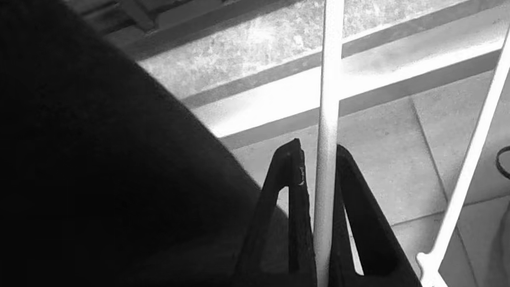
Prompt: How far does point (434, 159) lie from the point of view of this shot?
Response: Approximately 733 millimeters.

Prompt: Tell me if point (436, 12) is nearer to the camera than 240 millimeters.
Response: No.

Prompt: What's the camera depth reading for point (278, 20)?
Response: Approximately 608 millimeters.

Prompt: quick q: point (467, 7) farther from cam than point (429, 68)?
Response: No.

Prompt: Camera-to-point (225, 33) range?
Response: Approximately 629 millimeters.

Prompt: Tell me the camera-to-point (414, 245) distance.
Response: Approximately 706 millimeters.

